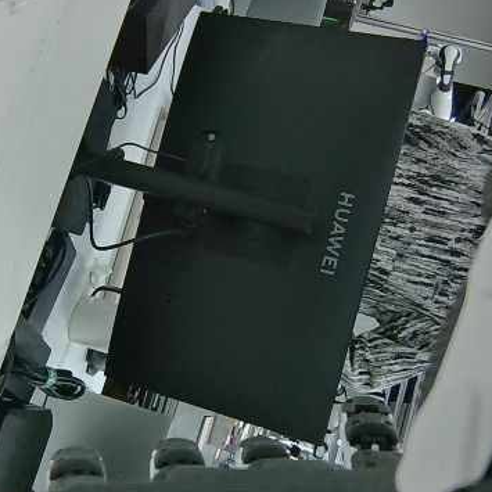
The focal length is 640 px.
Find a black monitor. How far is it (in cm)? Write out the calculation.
Position in the image: (290, 112)
Opposite edges: (179, 399), (278, 24)
Apparent size = √((278 - 179)² + (399 - 24)²) = 388 px
True size ≈ 52.2 cm
Distance = focal length · true size / apparent size = 640 · 52.2 / 388 = 86.1 cm
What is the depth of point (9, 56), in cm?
50.7
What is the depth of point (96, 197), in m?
0.942
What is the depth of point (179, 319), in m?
0.867
